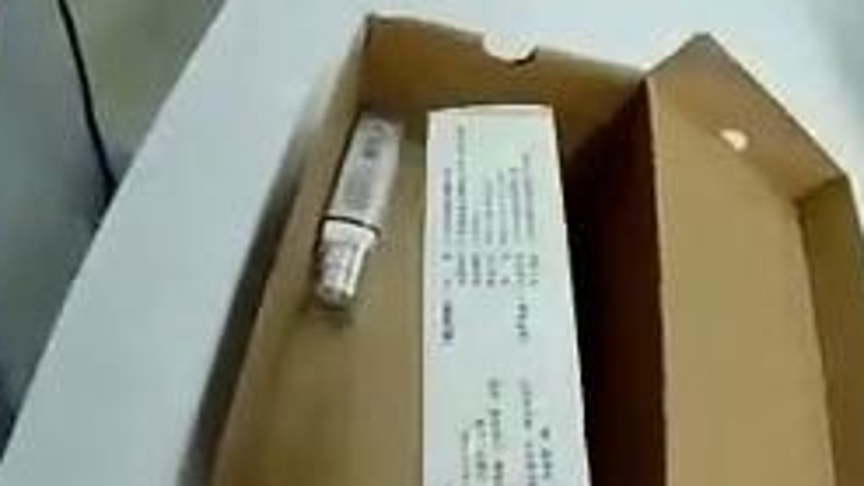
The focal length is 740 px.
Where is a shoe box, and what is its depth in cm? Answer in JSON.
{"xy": [764, 386], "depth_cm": 33.1}
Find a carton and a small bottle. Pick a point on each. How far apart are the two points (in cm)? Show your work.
Carton: pixel (505, 386), depth ≈ 12.5 cm
Small bottle: pixel (348, 215), depth ≈ 36.1 cm
Offset in the image plane ≈ 8.6 cm
Depth offset = 36.1 - 12.5 = 23.6 cm
Total distance = √(offset in the image plane² + depth offset²) = √(8.6² + 23.6²) = 25.1 cm
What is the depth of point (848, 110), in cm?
57.6
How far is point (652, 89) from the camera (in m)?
0.383
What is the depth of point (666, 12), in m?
0.597
